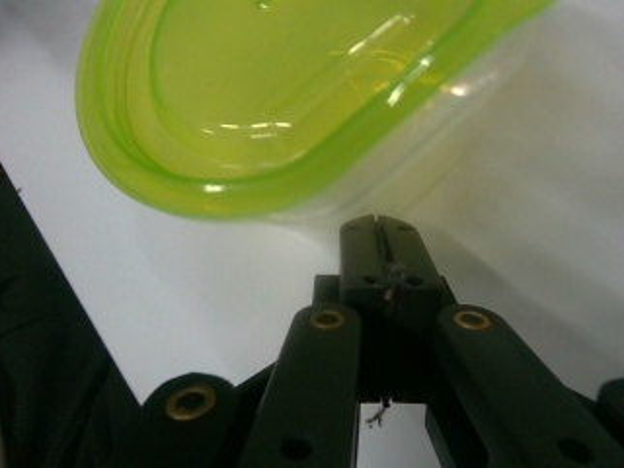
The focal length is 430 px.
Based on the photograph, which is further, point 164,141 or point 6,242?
point 6,242

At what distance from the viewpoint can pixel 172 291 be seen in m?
0.153

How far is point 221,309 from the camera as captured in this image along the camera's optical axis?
14.2 centimetres

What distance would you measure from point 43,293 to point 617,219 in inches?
11.22

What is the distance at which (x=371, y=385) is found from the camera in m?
0.080

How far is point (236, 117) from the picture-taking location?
0.558 feet

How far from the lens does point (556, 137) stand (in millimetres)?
115

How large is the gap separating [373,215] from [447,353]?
0.195ft

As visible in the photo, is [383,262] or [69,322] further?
[69,322]

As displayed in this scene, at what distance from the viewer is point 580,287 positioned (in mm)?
101

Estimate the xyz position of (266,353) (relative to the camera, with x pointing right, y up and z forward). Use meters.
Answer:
(-0.014, -0.036, 0.129)

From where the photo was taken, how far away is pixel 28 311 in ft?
0.828

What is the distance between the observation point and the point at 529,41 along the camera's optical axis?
4.47 inches

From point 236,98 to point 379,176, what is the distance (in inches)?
3.15

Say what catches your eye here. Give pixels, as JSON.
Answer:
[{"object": "yellow-green lid", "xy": [291, 98]}]

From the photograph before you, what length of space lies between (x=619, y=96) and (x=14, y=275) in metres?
0.323

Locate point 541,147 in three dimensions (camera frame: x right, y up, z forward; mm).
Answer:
(65, 25, 116)

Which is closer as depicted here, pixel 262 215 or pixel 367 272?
pixel 367 272
